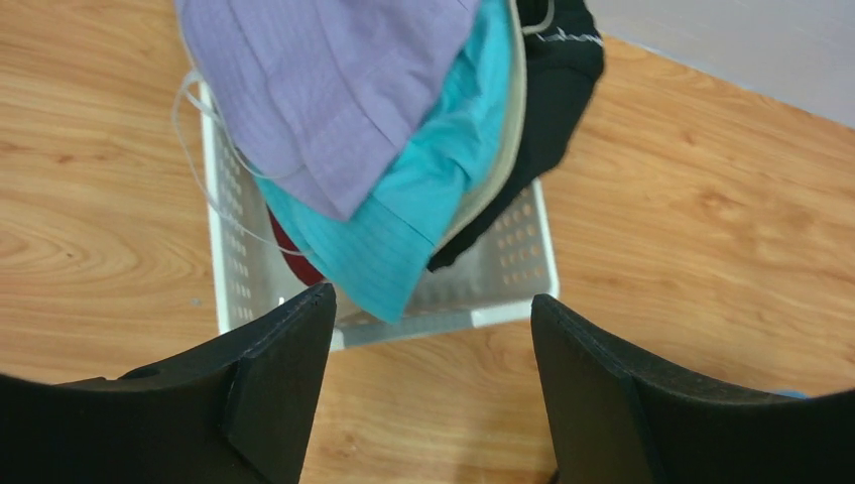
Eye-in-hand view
In this wrist-cam shot, is the lavender hat @ (334, 92) on the left or the right side of the fingers?
Compared with the jaws, the lavender hat @ (334, 92) is off to the left.

Fingertips to the white basket @ (503, 272), what's the distance?
Right now, the white basket @ (503, 272) is 8.1 in from the gripper tips.

left or right for the dark red hat @ (291, 261)
With the gripper as reference, the dark red hat @ (291, 261) sits to the left.

How far does the beige hat @ (507, 171) lie from the point of view of this shot?
The z-distance from the camera to the beige hat @ (507, 171) is 9.9 in.

Is the teal hat @ (423, 212) or the black hat @ (555, 81) nearer my end effector?
Relative to the fingertips, the closer of the teal hat @ (423, 212) and the black hat @ (555, 81) is the teal hat.

